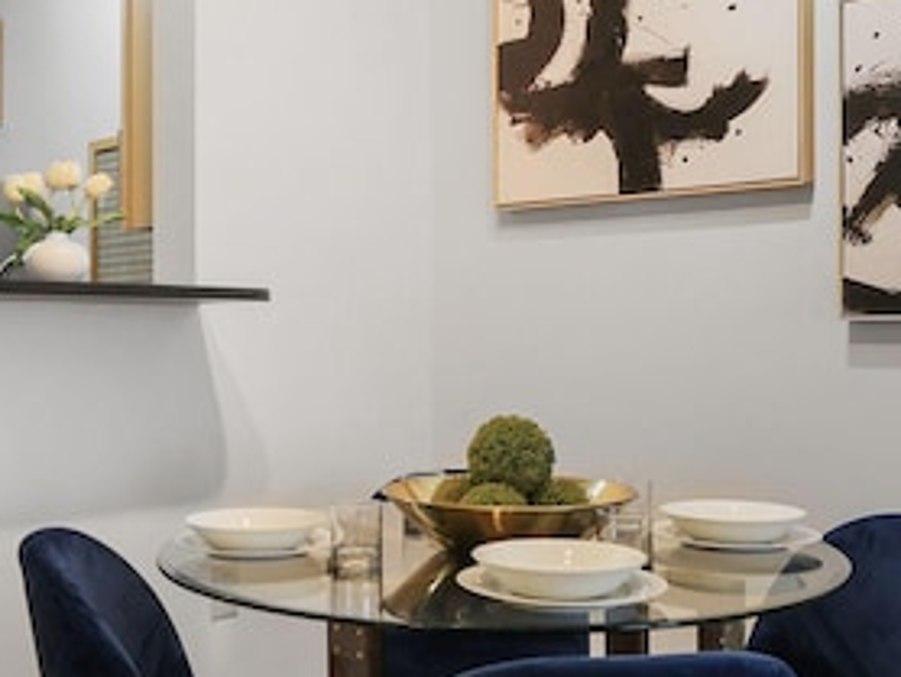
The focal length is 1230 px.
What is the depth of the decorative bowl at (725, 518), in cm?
194.1
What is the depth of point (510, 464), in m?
1.835
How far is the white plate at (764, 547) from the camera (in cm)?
195.6
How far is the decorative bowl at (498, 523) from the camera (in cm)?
179.7
